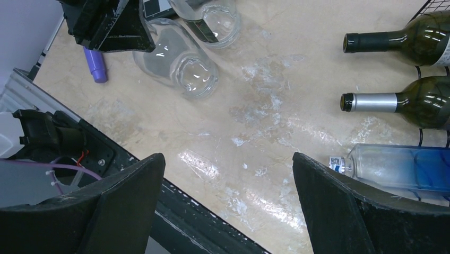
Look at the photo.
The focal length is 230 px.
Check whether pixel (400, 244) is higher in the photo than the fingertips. No
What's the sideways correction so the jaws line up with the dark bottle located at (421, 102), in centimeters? Right by 26.3 cm
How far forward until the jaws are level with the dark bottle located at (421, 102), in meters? ~0.156 m
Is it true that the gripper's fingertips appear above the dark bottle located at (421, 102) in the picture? No
